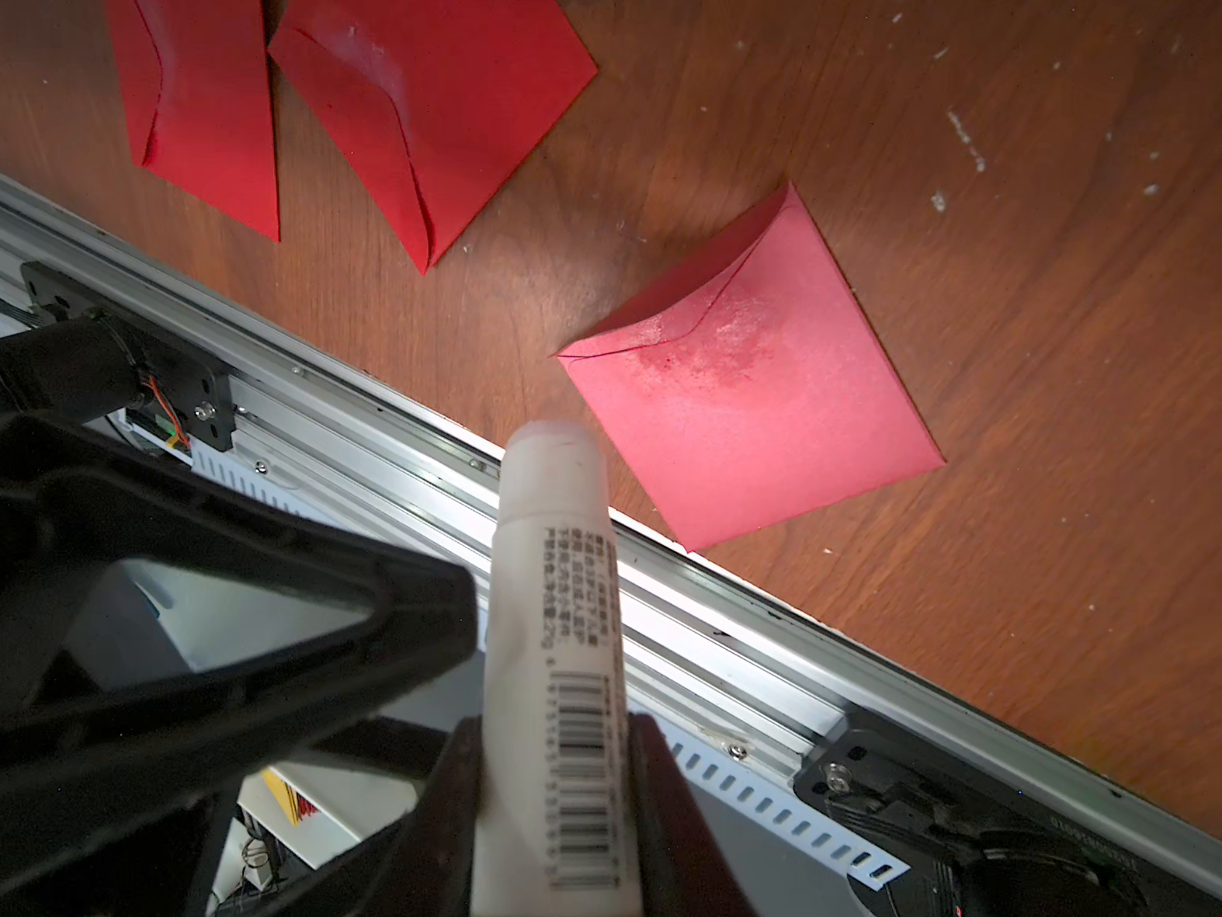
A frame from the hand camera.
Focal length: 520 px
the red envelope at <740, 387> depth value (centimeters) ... 20.0
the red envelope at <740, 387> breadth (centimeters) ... 10.4
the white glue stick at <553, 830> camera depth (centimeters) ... 6.9
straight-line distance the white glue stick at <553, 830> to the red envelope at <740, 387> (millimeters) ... 164
